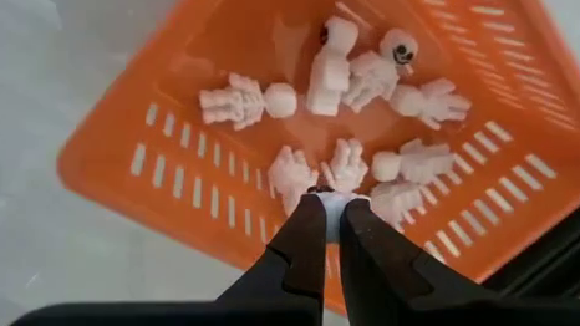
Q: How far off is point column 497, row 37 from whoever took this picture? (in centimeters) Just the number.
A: 12.8
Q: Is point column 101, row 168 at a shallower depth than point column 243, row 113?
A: yes
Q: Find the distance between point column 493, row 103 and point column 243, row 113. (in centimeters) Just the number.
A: 11.3
